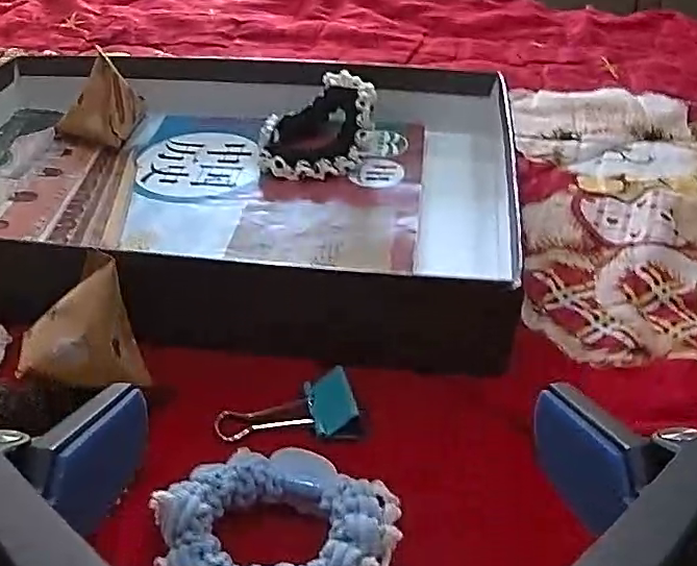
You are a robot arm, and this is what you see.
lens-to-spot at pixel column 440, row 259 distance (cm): 33.4
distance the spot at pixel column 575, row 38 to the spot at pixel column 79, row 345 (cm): 50.4
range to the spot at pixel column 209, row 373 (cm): 28.4
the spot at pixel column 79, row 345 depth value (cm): 24.8
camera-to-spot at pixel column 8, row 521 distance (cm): 7.1
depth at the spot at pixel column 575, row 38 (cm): 60.5
